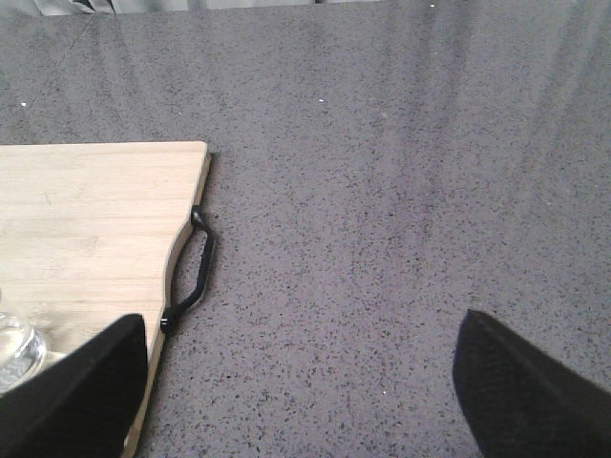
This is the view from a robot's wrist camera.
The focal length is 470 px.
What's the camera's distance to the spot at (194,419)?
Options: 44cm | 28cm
28cm
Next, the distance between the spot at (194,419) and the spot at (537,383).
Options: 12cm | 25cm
25cm
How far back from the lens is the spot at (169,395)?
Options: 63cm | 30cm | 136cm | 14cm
30cm
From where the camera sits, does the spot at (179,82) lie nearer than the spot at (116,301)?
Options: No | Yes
No
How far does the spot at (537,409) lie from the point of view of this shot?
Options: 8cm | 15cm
8cm
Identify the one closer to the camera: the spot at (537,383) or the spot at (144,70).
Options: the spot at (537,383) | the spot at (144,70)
the spot at (537,383)
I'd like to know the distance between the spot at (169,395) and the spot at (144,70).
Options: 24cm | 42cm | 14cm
42cm
